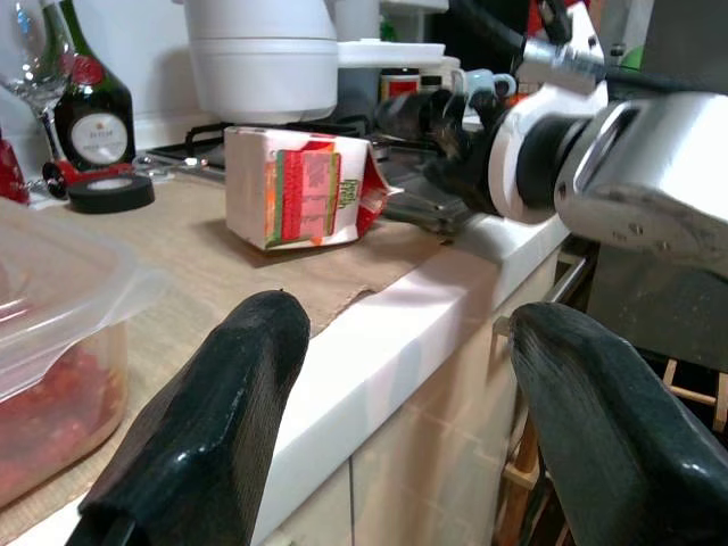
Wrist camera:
Query: How far off is the spot at pixel (309, 225) from the carton at (298, 185)? Report lengths in cm.
Result: 2.7 centimeters
Query: What's the camera depth reading for the carton at (298, 185)? Report lengths in cm.
Result: 27.6 centimeters
Query: Figure out whether the spot at pixel (63, 159) or the spot at pixel (439, 263) is nearer the camera.
Result: the spot at pixel (439, 263)
Query: Give me the depth of the spot at pixel (412, 424). Report lengths in cm.
Result: 28.6 centimeters
Query: Tell which is farther away: the spot at pixel (514, 283) or the spot at pixel (309, 225).
Result: the spot at pixel (514, 283)
Query: So how far away from us is the spot at pixel (365, 263) in this picture? Report lengths in cm.
Result: 28.8 centimeters
Query: distance camera the spot at pixel (31, 24)
Report lengths in cm.
Result: 44.0 centimeters
Query: Measure how far the spot at pixel (31, 24) and the spot at pixel (439, 263) are from each other. Report lengths in cm.
Result: 45.6 centimeters
